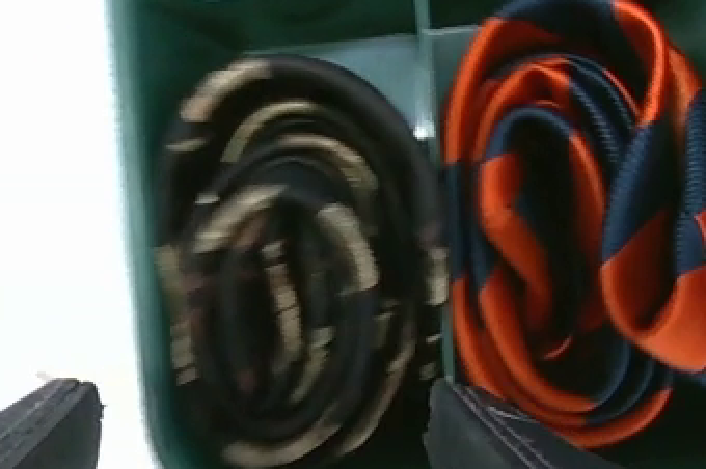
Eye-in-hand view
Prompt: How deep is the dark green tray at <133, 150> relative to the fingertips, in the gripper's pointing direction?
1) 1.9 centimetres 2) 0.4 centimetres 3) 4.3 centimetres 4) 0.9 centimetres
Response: 3) 4.3 centimetres

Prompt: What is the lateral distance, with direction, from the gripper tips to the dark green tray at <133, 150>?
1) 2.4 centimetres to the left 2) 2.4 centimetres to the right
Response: 1) 2.4 centimetres to the left

